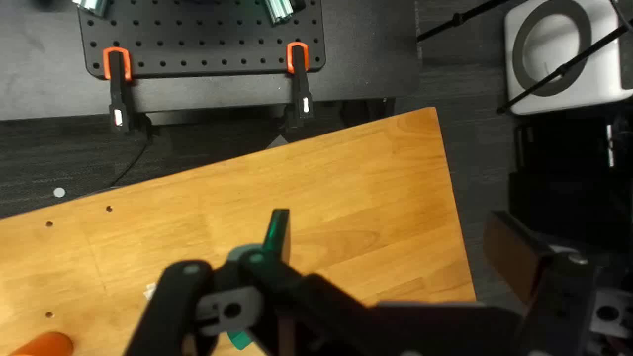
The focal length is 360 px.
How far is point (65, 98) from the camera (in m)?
0.448
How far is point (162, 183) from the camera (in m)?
0.546
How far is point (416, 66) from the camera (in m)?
0.572
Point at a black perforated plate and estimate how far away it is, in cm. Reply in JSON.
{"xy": [188, 38], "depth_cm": 46.8}
